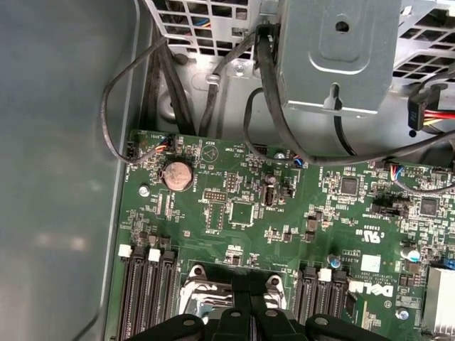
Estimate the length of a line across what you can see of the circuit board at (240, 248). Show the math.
Physical size ≈ 22.5 cm
Edge pixels: (118, 234), (426, 270)
Size in pixels = √((426 - 118)² + (270 - 234)²) = 310 px
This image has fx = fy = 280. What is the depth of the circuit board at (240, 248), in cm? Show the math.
Distance from the camera = focal length · physical size / size in pixels = 280 · 22.5 / 310 = 20.3 cm
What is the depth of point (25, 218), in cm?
11.6
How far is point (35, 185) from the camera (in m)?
0.120
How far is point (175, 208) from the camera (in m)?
0.205
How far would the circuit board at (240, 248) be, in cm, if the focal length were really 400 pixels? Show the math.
Distance from the camera = focal length · physical size / size in pixels = 400 · 22.5 / 310 = 29.0 cm
